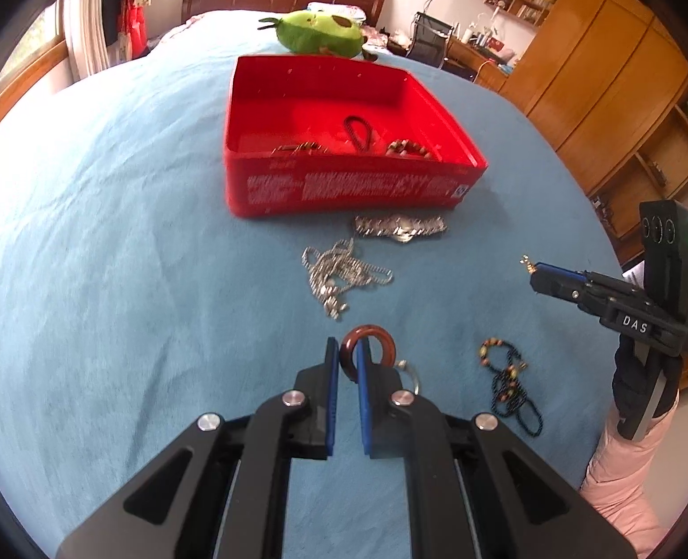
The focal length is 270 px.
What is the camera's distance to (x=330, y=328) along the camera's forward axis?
197 mm

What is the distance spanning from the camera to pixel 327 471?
0.15 m

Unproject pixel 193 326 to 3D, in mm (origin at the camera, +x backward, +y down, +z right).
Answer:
(-170, 33, -106)

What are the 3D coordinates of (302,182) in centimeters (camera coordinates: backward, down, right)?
(-20.0, -7.5, -3.2)

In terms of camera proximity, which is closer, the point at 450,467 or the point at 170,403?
the point at 450,467

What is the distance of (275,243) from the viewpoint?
8.47 inches

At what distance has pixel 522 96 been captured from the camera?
135.2 cm

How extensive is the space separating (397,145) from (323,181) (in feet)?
0.51

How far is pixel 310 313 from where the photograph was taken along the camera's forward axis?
0.20 meters

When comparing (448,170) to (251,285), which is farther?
(448,170)

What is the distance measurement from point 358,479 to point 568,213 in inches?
22.89

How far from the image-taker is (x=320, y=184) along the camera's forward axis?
0.21 m

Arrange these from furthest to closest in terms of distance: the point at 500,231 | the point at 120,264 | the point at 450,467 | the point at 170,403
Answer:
the point at 500,231 > the point at 120,264 > the point at 170,403 > the point at 450,467

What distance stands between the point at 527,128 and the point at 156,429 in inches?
37.85

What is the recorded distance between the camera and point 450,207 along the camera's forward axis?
0.944 ft

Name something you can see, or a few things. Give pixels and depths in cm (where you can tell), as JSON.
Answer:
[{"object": "red-brown ring", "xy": [368, 350]}, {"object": "silver chain", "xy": [341, 273]}, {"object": "green plush toy", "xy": [319, 32]}, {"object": "red tin box", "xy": [346, 191], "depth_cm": 22.3}, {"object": "blue cloth", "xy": [123, 255], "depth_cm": 17.5}, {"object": "metal watch band", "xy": [401, 226]}]

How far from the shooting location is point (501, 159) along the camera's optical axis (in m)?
0.40

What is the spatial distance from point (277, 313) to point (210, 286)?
5.5 cm
